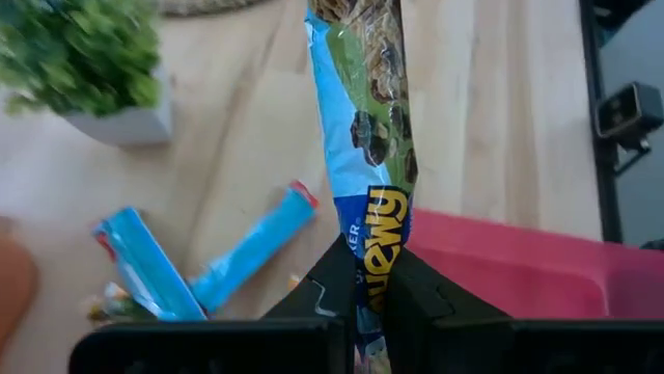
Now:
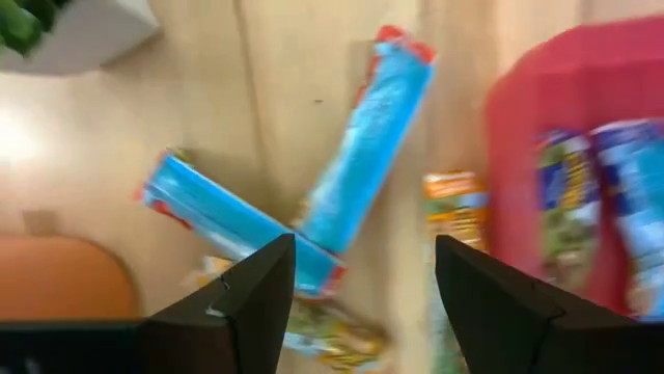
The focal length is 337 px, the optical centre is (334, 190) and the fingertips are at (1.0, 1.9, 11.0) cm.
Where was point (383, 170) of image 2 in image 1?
[260, 259]
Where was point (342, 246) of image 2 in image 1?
[212, 304]
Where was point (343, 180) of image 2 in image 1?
[233, 257]
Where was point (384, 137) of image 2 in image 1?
[268, 237]
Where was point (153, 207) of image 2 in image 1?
[95, 235]
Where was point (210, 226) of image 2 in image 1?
[130, 260]
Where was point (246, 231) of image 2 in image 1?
[154, 273]
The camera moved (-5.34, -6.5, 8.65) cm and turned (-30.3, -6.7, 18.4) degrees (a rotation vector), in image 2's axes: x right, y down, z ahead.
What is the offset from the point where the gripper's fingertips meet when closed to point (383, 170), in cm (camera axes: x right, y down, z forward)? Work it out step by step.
Match in image 1: (260, 259)
Lens distortion: small
With the camera's turn undone = (260, 259) rotated by (30.3, 6.7, -18.4) degrees = (296, 93)
Disparity in x = 296 - 383 = -87 px
Pixels from centre = 296 - 334 = -38 px
Depth = (focal length * move right - pixels from centre * move ahead) / disparity = (337 * (-5.34) - (-38) * 8.65) / (-87) = (-1799.58 - (-328.7)) / (-87) = -1470.88 / (-87) = 16.9 cm
Right of the camera = (x - centre x) * depth / focal length = (383 - 334) * 16.9 / 337 = 2.5 cm
Down from the camera = (y - centre y) * depth / focal length = (170 - 190) * 16.9 / 337 = -1.0 cm
From the fingertips = (right, down, depth) - fingertips = (2.5, -1.0, 16.9) - (1.0, 1.9, 11.0) = (1.5, -2.9, 5.9) cm
Between the fingers? no
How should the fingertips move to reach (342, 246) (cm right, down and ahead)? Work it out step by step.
Match in image 1: (212, 304)
Lens distortion: small
With the camera's turn undone = (212, 304) rotated by (30.3, 6.7, -18.4) degrees = (271, 147)
Disparity in y = 147 - 246 = -99 px
Pixels from centre = 147 - 190 = -43 px
Depth = (focal length * move down - pixels from centre * move ahead) / disparity = (337 * (-6.5) - (-43) * 8.65) / (-99) = (-2190.5 - (-371.95)) / (-99) = -1818.55 / (-99) = 18.4 cm
Right of the camera = (x - centre x) * depth / focal length = (342 - 334) * 18.4 / 337 = 0.4 cm
Down from the camera = (y - centre y) * depth / focal length = (246 - 190) * 18.4 / 337 = 3.1 cm
From the fingertips = (right, down, depth) - fingertips = (0.4, 3.1, 18.4) - (1.0, 1.9, 11.0) = (-0.6, 1.2, 7.4) cm
Between the fingers? no
